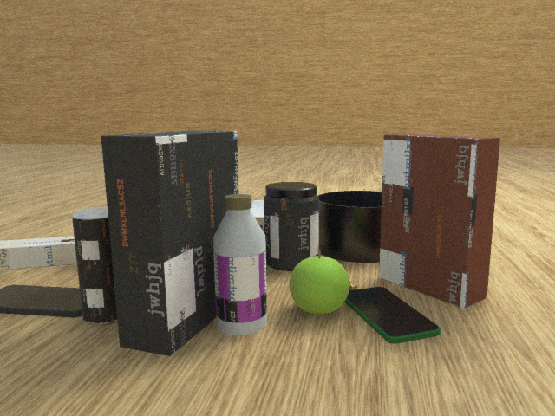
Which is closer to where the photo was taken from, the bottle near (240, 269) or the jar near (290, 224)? bottle
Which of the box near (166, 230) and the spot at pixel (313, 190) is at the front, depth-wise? box near (166, 230)
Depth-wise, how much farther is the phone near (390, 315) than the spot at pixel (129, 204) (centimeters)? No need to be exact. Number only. 8
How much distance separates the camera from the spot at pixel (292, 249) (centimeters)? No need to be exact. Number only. 71
